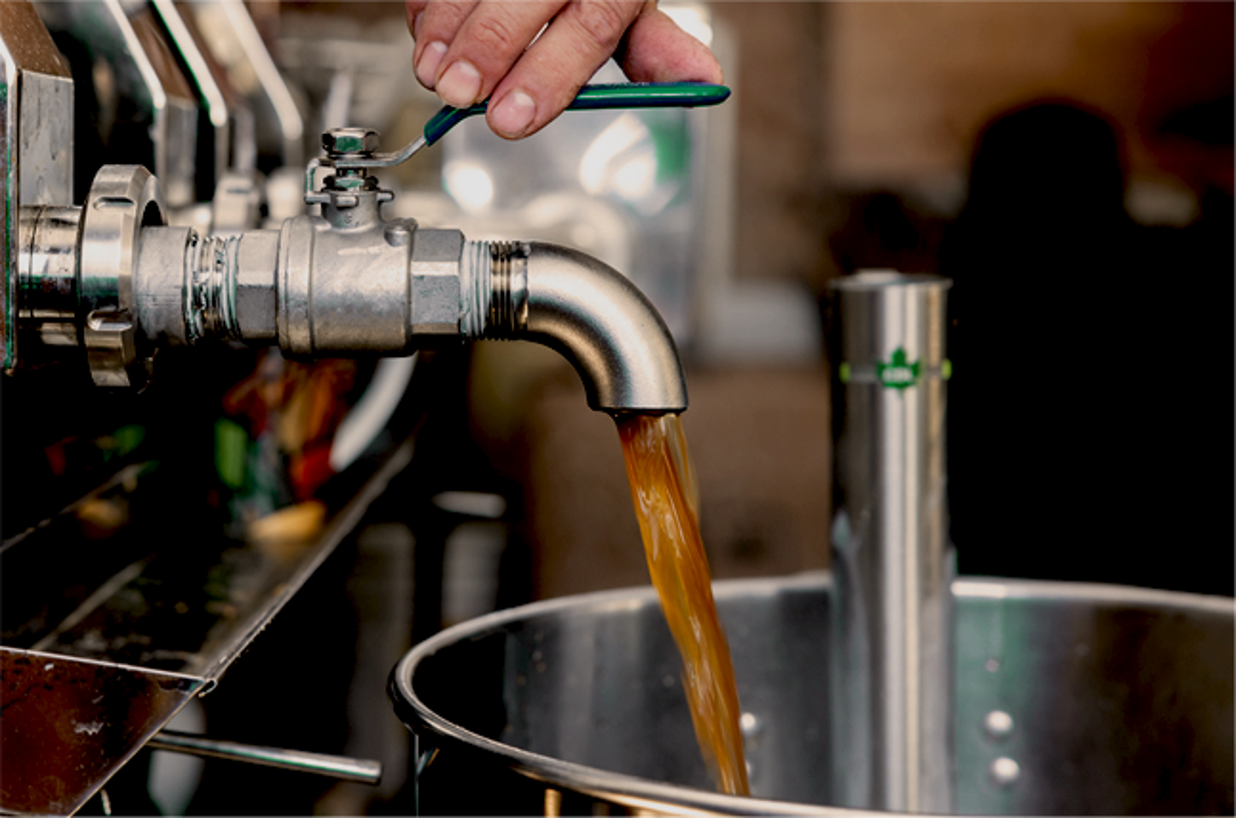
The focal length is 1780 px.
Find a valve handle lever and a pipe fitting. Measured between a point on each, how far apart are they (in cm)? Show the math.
Valve handle lever: at (581, 102), depth: about 60.0 cm
Pipe fitting: at (583, 323), depth: about 58.1 cm
Offset in the image plane: about 7.6 cm
Depth offset = 60.0 - 58.1 = 1.9 cm
Distance = sqrt(offset in the image plane^2 + depth offset^2) = sqrt(7.6^2 + 1.9^2) = 7.8 cm
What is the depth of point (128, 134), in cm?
70.7
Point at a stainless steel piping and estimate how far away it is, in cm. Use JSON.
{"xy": [331, 289], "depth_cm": 56.7}
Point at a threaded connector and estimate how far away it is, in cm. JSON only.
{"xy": [213, 287], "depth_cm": 56.5}
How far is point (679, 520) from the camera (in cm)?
63.4
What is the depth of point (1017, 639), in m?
0.730
